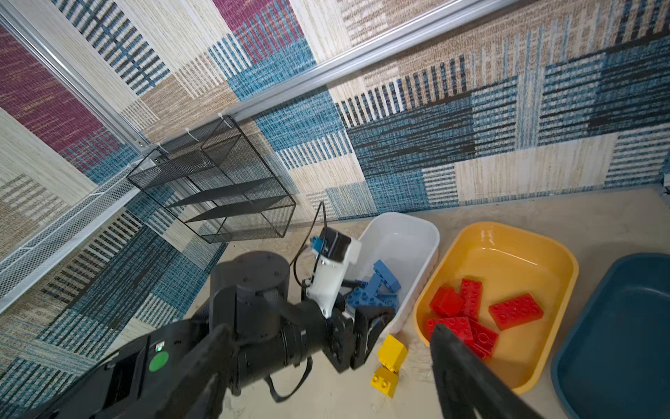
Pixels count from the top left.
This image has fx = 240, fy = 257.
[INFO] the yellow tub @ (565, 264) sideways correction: 36.2 centimetres right
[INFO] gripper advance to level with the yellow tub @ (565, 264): 21.8 centimetres
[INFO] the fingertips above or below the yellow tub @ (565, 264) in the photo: below
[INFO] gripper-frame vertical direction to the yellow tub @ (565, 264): down
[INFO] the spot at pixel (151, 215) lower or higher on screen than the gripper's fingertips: higher
